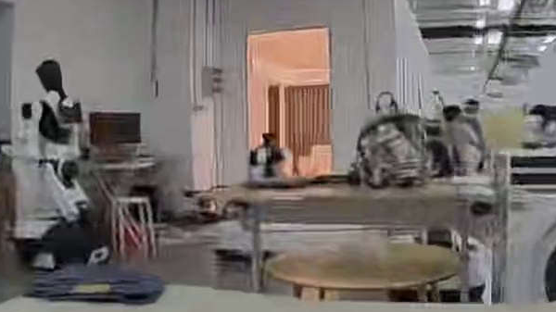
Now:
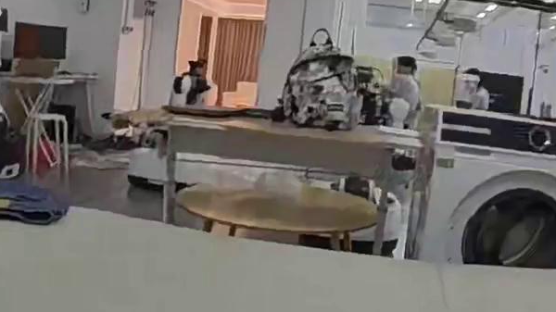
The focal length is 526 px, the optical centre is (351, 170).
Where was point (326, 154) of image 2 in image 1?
[404, 210]
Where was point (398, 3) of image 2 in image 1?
[457, 48]
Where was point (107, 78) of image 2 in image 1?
[184, 157]
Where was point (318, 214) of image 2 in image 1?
[403, 268]
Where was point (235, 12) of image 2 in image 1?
[300, 79]
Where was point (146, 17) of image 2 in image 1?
[215, 94]
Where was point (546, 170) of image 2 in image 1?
out of view
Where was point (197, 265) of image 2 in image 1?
out of view
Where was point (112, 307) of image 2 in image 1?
out of view
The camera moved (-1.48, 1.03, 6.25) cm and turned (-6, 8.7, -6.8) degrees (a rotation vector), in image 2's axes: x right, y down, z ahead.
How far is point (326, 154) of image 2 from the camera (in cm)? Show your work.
Same point in image 1: (404, 210)
Lens distortion: small
Corrected for the turn = (404, 210) rotated by (6, -8.7, 6.8) degrees = (322, 156)
Shift in x = 322 - 326 = -4 px, too small to triangulate
Depth ≈ 167.5 cm
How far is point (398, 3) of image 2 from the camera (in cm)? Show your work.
Same point in image 1: (457, 48)
Lens distortion: too large to triangulate
Depth ≈ 828.6 cm
